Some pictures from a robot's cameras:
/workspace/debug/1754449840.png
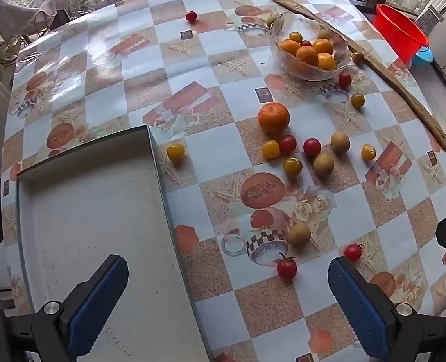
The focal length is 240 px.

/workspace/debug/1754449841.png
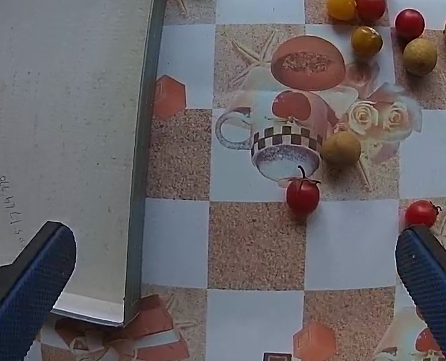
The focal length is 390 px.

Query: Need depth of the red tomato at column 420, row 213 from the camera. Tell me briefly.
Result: 233 mm.
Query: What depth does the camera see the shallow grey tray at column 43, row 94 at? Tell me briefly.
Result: 272 mm.
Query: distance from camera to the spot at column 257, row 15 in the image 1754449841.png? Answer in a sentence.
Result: Its depth is about 261 mm.
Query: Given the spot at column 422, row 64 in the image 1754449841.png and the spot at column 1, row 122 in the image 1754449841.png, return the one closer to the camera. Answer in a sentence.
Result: Pretty sure it's the spot at column 422, row 64 in the image 1754449841.png.
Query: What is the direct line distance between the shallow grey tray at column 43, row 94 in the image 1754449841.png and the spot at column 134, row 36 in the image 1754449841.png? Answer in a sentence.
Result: They're about 86 mm apart.
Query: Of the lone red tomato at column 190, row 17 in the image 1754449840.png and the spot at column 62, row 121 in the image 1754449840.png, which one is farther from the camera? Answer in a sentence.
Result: The lone red tomato at column 190, row 17 in the image 1754449840.png sits farther back.
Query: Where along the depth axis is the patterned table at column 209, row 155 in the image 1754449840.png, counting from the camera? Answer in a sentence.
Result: I'd say 286 mm.
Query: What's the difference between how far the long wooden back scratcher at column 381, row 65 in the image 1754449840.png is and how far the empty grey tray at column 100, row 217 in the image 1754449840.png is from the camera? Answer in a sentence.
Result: The gap is 71 mm.
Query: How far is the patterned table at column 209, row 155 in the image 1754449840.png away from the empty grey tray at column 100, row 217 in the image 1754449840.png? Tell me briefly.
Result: Roughly 152 mm in a straight line.
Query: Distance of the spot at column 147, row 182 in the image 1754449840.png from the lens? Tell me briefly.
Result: Maybe 273 mm.
